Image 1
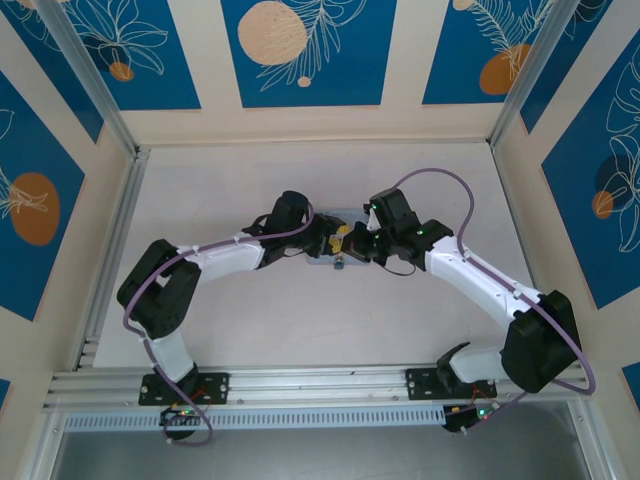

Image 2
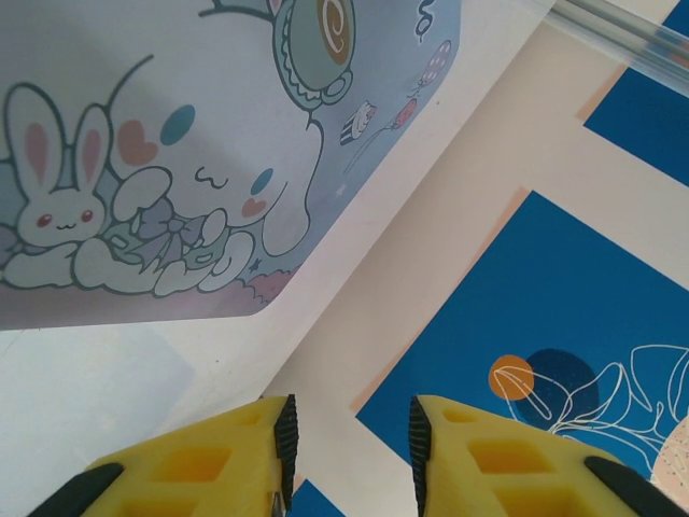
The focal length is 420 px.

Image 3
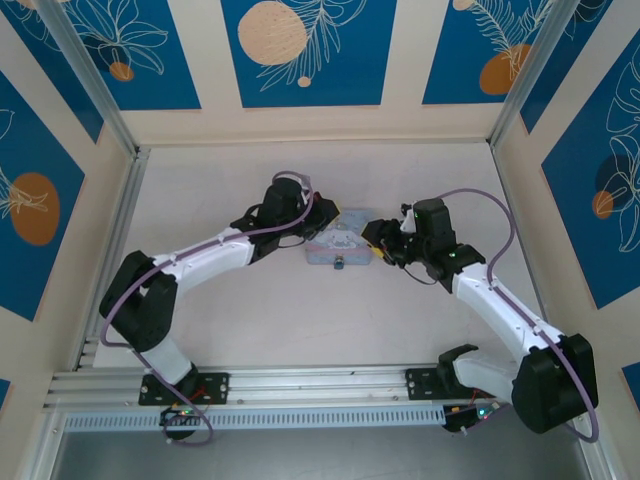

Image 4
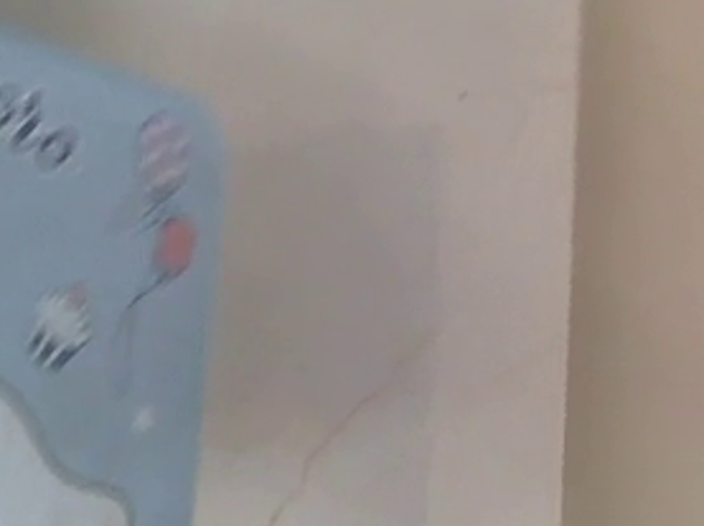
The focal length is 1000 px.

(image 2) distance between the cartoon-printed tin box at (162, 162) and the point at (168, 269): 3.2 cm
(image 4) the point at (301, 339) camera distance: 38.5 cm
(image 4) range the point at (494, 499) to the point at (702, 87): 30.3 cm
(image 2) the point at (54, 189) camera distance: 6.2 cm
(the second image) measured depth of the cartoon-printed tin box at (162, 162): 7.6 cm
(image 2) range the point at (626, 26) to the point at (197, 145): 68.9 cm
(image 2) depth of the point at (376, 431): 62.4 cm
